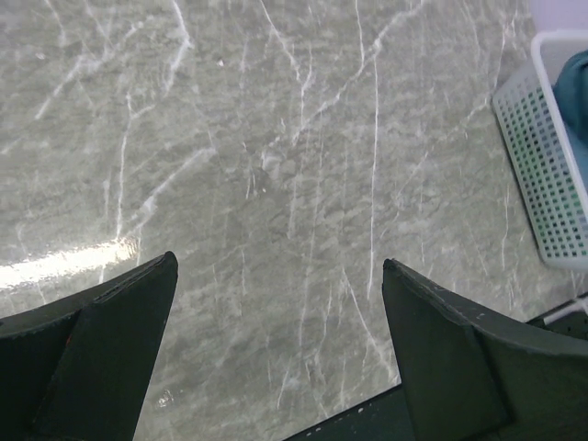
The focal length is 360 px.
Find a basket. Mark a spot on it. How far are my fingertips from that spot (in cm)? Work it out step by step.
Where the fingertips would meet: at (278, 265), depth ≈ 14.9 cm
Basket: at (552, 186), depth ≈ 48.2 cm
Ahead = object depth - fingertip depth = 48.2 - 14.9 = 33.3 cm
Right of the fingertips ≈ 35.8 cm
Down from the fingertips ≈ -6.8 cm
Straight-line distance = √(ahead² + right² + down²) = √(33.3² + 35.8² + (-6.8)²) = 49.4 cm
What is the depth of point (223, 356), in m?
0.355
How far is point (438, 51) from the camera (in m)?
0.546
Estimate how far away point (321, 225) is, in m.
0.419
